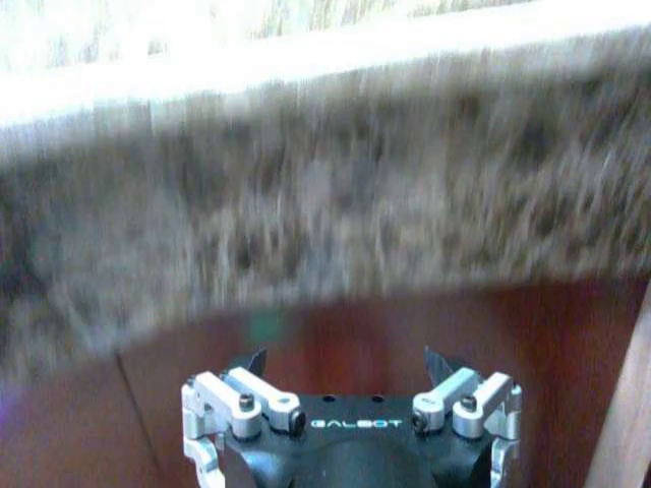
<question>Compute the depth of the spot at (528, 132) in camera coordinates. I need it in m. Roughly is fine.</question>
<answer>around 0.32 m</answer>
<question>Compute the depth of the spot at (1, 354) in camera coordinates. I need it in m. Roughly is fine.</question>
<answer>around 0.33 m</answer>
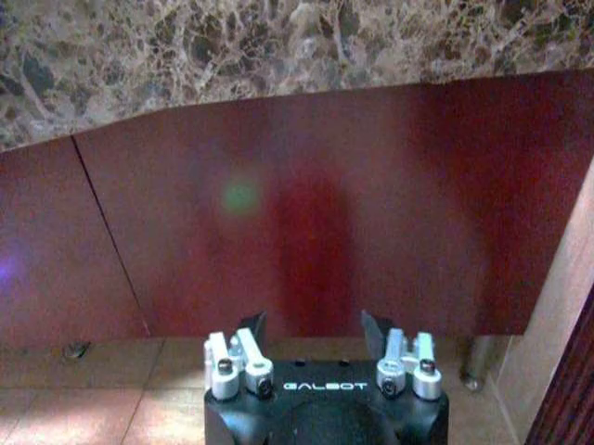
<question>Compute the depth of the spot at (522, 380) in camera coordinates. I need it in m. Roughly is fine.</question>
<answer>around 0.61 m</answer>
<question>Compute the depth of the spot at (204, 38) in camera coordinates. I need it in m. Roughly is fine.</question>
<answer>around 0.35 m</answer>
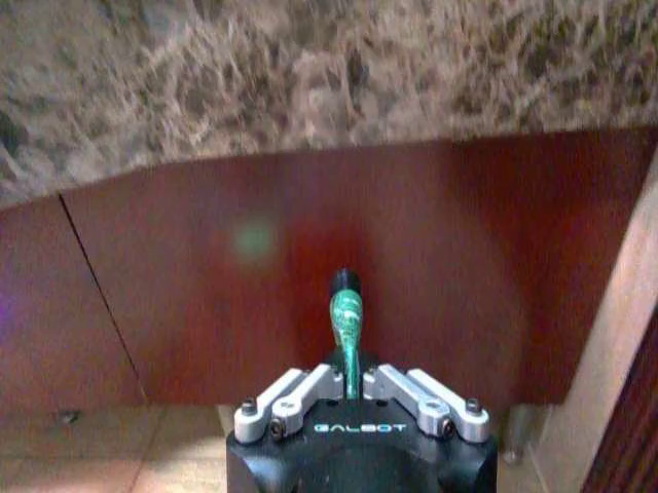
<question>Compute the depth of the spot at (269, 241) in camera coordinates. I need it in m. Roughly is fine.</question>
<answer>around 0.47 m</answer>
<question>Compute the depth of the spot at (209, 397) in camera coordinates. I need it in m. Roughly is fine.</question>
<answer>around 0.62 m</answer>
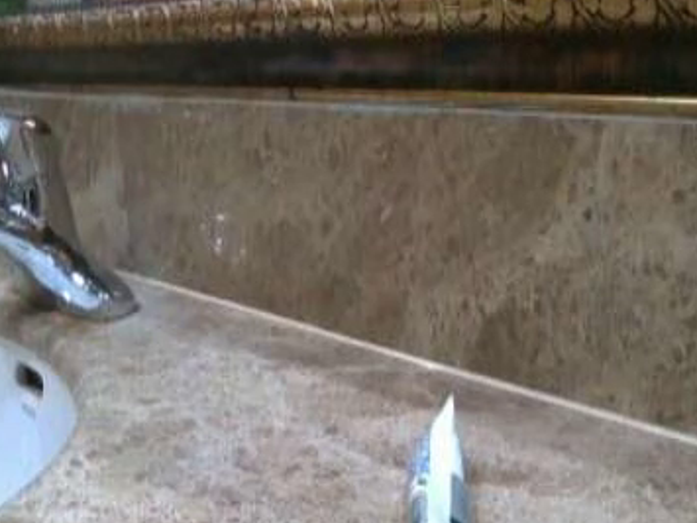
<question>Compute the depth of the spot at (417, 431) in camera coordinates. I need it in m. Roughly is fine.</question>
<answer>around 0.35 m</answer>
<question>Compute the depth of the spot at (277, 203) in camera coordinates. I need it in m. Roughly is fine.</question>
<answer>around 0.49 m</answer>
